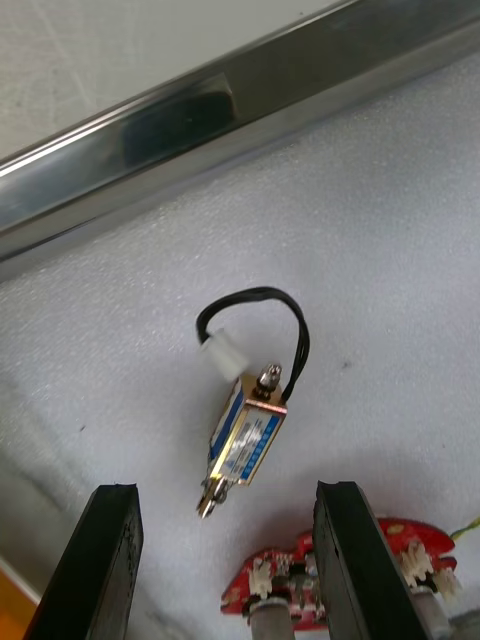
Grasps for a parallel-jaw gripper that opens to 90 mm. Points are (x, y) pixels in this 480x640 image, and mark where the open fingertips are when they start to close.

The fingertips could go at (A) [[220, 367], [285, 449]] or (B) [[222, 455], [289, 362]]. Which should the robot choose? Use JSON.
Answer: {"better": "A", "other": "finger_hits_object"}

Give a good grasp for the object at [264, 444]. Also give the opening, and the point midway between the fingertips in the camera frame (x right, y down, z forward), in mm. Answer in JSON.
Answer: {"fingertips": [[179, 428], [282, 455]], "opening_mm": 37, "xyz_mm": [1, 44, 129]}

